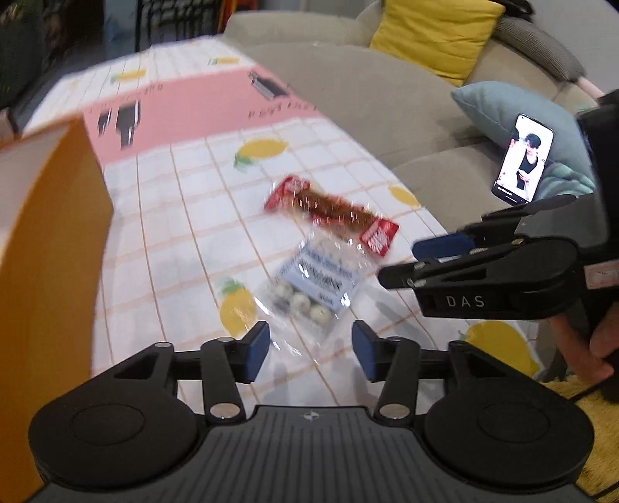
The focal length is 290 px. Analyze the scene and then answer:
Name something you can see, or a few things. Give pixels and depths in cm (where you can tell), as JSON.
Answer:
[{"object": "blue label", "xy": [315, 284], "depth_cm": 22.4}, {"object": "lit phone", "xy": [522, 158], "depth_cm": 34.3}, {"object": "yellow cushion", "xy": [437, 35], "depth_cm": 65.9}, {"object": "orange box", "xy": [42, 247]}, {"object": "blue cushion", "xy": [511, 119], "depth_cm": 35.2}]

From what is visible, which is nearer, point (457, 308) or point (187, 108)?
point (457, 308)

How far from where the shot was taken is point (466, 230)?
180 mm

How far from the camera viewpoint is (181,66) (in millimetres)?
524

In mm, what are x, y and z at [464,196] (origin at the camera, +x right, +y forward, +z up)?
(217, 361, 88)

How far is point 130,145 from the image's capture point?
1.042 feet

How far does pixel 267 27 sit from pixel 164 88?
578 mm

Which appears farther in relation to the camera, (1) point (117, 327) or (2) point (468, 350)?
(1) point (117, 327)

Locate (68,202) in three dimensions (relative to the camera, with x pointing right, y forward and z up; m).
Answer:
(-0.177, 0.153, 0.041)

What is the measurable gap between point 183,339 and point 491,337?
0.858ft

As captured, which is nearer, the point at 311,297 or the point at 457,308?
the point at 457,308

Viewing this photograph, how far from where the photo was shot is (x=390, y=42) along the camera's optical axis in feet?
2.614

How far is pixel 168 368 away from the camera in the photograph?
0.247 ft

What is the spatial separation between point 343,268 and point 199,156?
0.726 ft

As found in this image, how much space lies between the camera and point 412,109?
50.7cm

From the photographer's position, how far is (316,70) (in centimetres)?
56.9

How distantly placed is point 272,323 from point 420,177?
0.984 feet

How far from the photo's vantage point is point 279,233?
0.261 meters
